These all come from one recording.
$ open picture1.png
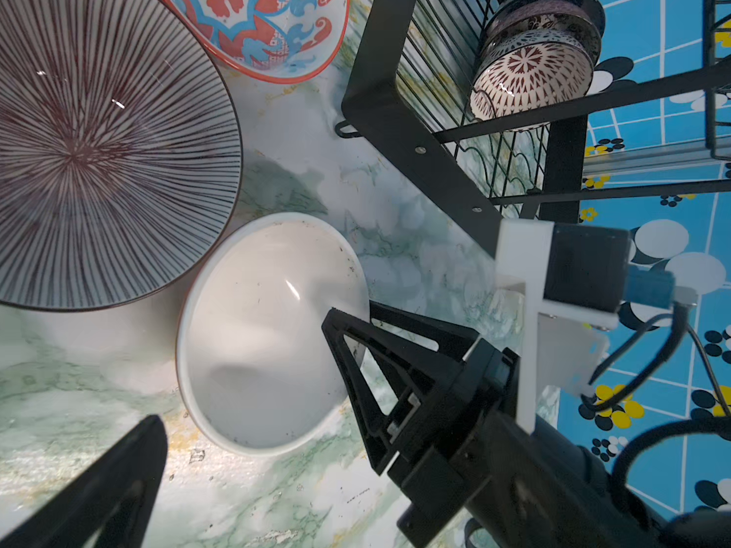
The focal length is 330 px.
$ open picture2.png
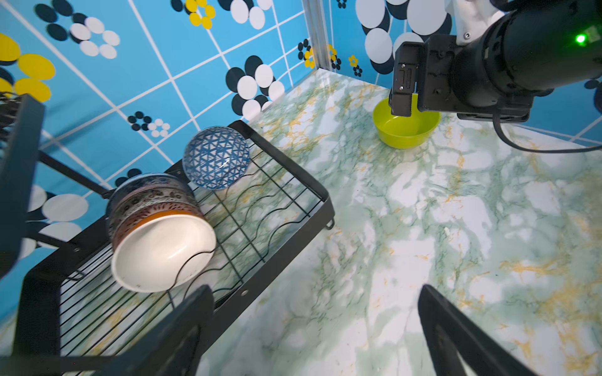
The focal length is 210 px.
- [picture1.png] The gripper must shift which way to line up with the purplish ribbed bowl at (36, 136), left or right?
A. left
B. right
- A
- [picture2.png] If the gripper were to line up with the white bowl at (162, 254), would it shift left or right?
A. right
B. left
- B
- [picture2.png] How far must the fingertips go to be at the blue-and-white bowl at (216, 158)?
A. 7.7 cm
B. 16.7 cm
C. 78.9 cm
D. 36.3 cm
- D
